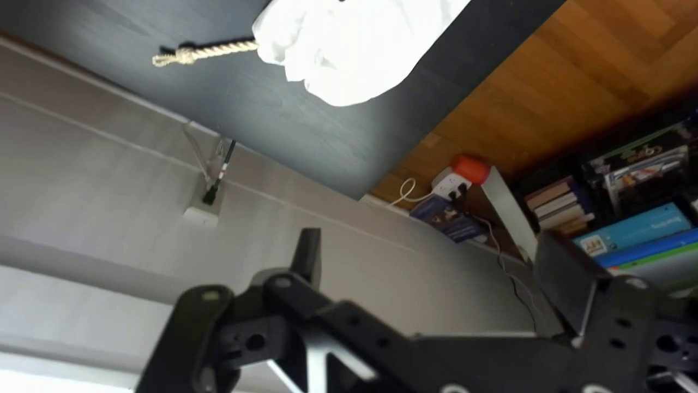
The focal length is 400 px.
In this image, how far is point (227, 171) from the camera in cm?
105.5

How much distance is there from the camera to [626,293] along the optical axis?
11.0 cm

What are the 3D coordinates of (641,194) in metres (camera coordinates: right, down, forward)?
(0.968, -0.013, 1.339)

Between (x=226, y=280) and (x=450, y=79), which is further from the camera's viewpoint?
(x=226, y=280)

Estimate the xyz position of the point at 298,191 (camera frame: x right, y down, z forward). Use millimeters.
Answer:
(-159, -19, 1193)

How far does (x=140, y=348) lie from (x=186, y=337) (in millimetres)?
660

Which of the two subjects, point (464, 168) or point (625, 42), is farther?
point (464, 168)

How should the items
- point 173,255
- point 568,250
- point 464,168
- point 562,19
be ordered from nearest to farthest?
1. point 568,250
2. point 173,255
3. point 562,19
4. point 464,168

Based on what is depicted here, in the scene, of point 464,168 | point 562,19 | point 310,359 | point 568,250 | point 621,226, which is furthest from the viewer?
point 464,168

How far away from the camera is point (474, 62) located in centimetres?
57.8

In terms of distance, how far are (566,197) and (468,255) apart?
0.512 meters

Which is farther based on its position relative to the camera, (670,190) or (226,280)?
(670,190)

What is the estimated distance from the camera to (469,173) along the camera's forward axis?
1.539 meters

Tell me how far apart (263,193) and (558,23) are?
0.936 metres

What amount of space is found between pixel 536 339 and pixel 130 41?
0.620 metres

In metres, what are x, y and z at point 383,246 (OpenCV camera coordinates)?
(0.104, 0.162, 1.330)

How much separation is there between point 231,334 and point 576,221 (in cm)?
146.8

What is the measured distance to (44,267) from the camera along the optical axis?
27.08 inches

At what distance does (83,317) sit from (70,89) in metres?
0.605

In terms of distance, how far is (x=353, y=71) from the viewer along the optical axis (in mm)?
554

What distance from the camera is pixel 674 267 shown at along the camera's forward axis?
1.212 metres

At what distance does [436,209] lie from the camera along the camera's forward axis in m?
1.677

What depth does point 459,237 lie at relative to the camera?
178.2cm
